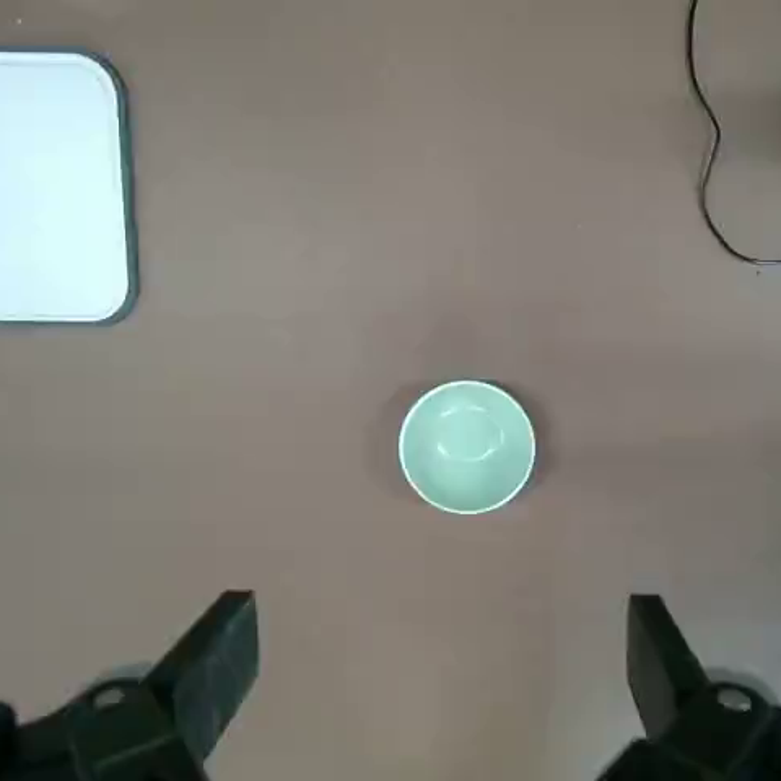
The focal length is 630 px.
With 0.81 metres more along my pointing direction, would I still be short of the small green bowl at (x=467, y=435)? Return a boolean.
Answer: false
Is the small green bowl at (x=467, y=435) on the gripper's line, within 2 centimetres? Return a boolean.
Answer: false
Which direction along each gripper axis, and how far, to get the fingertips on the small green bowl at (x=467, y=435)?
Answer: 0.010 metres left / 0.040 metres down / 0.444 metres forward
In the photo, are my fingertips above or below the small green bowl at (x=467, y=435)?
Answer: below
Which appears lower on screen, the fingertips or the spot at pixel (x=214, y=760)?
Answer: the spot at pixel (x=214, y=760)
